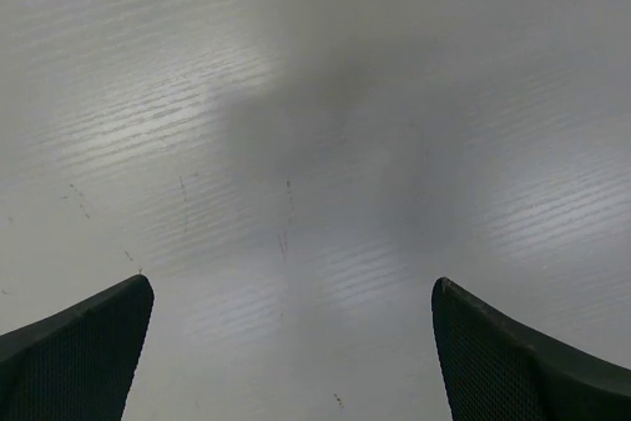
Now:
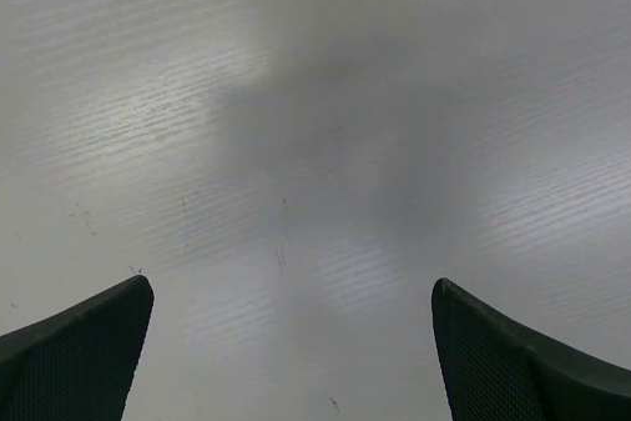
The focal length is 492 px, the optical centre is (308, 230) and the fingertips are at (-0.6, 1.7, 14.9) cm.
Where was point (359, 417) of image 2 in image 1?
[364, 417]
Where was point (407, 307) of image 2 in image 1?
[411, 307]
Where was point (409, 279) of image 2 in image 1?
[413, 279]
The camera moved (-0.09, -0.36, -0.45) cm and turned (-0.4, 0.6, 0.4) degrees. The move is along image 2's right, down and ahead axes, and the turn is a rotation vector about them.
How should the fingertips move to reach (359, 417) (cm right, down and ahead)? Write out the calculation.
Match in image 1: (364, 417)
Lens distortion: small
With the camera's turn undone = (364, 417) rotated by (0.4, -0.6, -0.4) degrees = (360, 412)
Shift in y = 412 - 417 = -5 px, too small to triangulate
Estimated depth ≈ 31.4 cm
Right of the camera = (x - centre x) × depth / focal length = (359 - 308) × 31.4 / 492 = 3.3 cm
Down from the camera = (y - centre y) × depth / focal length = (417 - 230) × 31.4 / 492 = 11.9 cm
Offset = (right, down, depth) - fingertips = (3.3, 11.9, 31.4) - (-0.6, 1.7, 14.9) = (3.9, 10.2, 16.5) cm
Between the fingers? no
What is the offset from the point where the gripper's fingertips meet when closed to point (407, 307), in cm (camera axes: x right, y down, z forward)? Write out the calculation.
Match in image 1: (411, 307)
Lens distortion: small
With the camera's turn undone = (411, 307) rotated by (0.4, -0.6, -0.4) degrees = (406, 303)
Shift in y = 303 - 307 = -4 px, too small to triangulate
Estimated depth ≈ 28.8 cm
Right of the camera = (x - centre x) × depth / focal length = (407 - 308) × 28.8 / 492 = 5.8 cm
Down from the camera = (y - centre y) × depth / focal length = (307 - 230) × 28.8 / 492 = 4.5 cm
Offset = (right, down, depth) - fingertips = (5.8, 4.5, 28.8) - (-0.6, 1.7, 14.9) = (6.4, 2.8, 13.9) cm
Between the fingers? no
